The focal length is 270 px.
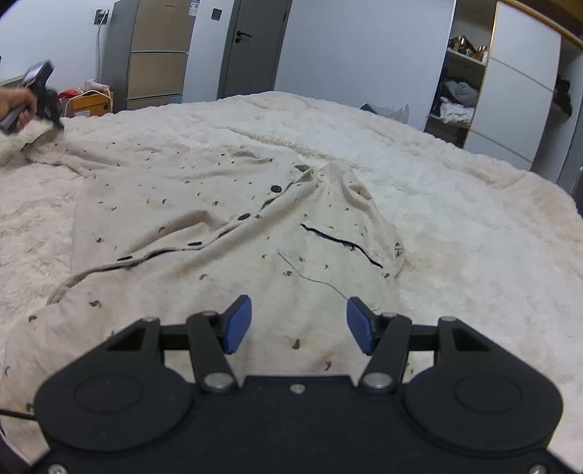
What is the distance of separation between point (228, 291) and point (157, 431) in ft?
0.541

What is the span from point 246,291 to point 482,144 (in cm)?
213.6

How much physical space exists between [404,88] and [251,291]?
2381 mm

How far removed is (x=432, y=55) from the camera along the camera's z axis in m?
1.659

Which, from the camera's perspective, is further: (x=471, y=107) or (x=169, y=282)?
(x=471, y=107)

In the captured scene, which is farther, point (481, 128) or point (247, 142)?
point (481, 128)

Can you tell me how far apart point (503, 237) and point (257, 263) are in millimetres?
540

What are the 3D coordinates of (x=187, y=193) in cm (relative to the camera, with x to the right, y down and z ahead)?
(-15.5, -6.8, 35.0)

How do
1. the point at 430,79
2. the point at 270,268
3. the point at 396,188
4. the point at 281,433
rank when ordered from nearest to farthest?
the point at 281,433 → the point at 270,268 → the point at 396,188 → the point at 430,79

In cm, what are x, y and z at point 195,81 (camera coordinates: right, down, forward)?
(-80.8, -126.1, 174.8)

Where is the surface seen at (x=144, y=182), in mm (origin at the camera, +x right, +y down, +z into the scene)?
(-232, -90, 354)

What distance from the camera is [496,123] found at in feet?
4.825

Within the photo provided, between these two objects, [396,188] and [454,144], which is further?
[454,144]

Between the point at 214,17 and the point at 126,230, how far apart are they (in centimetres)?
224.5

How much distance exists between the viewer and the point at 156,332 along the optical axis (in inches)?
2.98

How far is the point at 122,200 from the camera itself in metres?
0.305

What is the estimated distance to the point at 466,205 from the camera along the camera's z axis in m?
0.581

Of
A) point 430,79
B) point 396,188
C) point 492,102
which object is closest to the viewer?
point 396,188

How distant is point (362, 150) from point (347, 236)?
0.519 meters

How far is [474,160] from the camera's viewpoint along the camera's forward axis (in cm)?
100.7

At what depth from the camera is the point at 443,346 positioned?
0.070 metres

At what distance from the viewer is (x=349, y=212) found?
0.390m

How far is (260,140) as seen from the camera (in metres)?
0.615
